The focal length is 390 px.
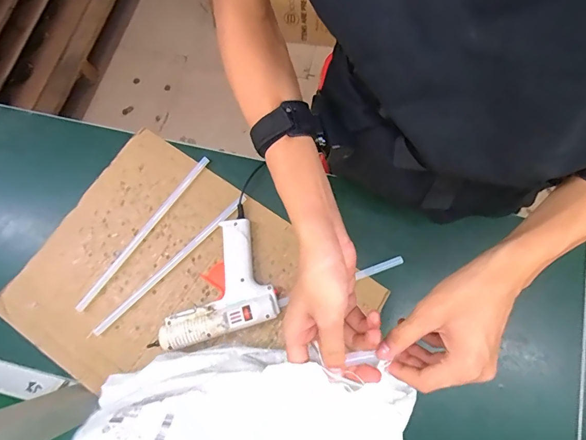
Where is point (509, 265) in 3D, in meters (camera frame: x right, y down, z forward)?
(0.178, 0.037, 0.313)

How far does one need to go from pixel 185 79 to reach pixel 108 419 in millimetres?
1391

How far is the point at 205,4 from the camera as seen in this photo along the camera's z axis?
1613mm

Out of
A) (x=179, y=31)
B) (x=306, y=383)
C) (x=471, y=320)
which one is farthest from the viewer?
(x=179, y=31)

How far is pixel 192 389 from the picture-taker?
362 millimetres

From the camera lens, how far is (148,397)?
0.384m

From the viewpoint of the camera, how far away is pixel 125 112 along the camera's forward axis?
150.6 cm

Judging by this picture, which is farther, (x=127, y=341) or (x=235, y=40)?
(x=127, y=341)

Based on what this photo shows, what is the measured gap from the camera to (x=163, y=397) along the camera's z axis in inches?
14.45

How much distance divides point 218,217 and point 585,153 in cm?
49.3

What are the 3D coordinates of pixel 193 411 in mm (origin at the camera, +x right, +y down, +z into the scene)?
(-82, 158, 342)

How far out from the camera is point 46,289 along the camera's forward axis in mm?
640

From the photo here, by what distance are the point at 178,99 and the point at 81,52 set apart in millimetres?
370

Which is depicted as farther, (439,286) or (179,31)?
(179,31)

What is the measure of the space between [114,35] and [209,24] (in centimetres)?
37.6

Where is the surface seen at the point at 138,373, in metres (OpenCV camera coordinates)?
(-0.173, 0.171, 0.464)

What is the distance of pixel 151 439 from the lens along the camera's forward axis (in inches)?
13.25

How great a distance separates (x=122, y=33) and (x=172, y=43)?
185 millimetres

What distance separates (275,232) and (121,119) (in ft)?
3.663

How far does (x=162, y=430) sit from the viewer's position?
0.339 meters

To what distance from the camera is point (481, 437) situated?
56.3 cm

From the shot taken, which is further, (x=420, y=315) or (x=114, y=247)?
(x=114, y=247)

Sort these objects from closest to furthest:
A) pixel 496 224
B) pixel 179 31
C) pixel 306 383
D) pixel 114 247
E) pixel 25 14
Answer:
1. pixel 306 383
2. pixel 496 224
3. pixel 114 247
4. pixel 25 14
5. pixel 179 31
